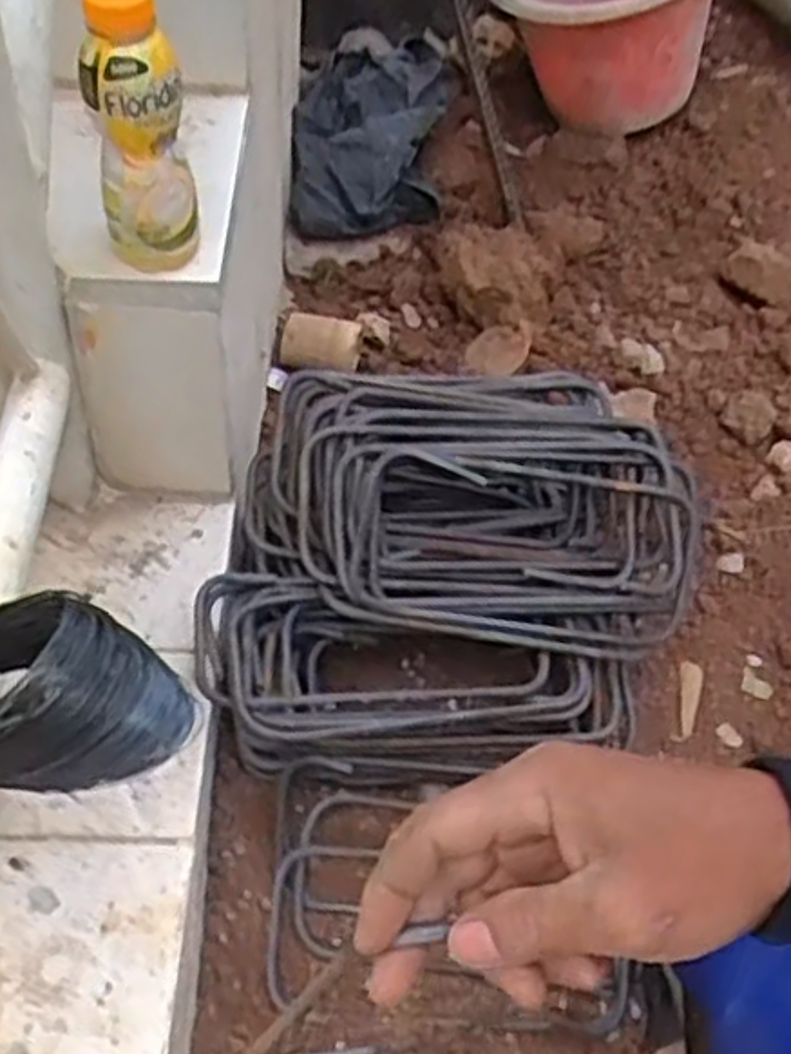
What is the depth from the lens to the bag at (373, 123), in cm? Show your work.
Edges: (366, 28), (366, 239)
Physical size across the view ≈ 25.3 cm
Size in pixels = 239 - 28 = 211 px
Focal length ≈ 1100 px
Distance = focal length · physical size / size in pixels = 1100 · 25.3 / 211 = 131.9 cm
